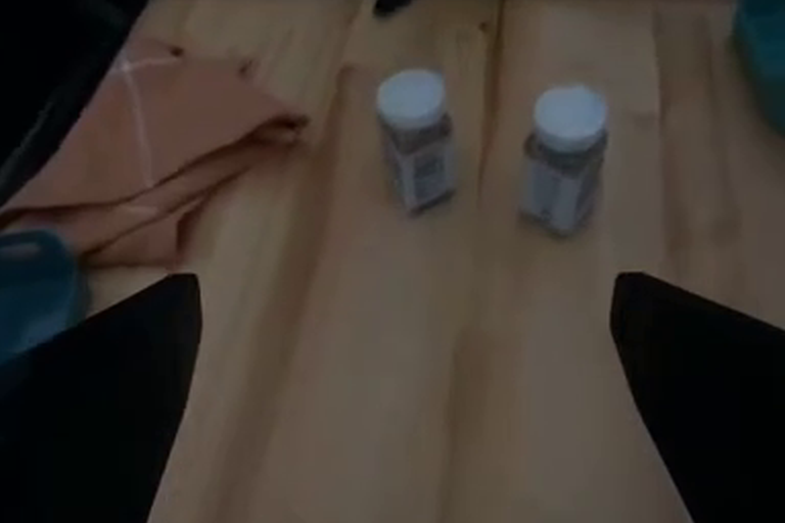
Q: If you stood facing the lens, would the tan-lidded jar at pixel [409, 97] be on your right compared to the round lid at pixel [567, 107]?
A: Yes.
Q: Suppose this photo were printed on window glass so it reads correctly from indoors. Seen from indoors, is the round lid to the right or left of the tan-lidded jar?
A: Right.
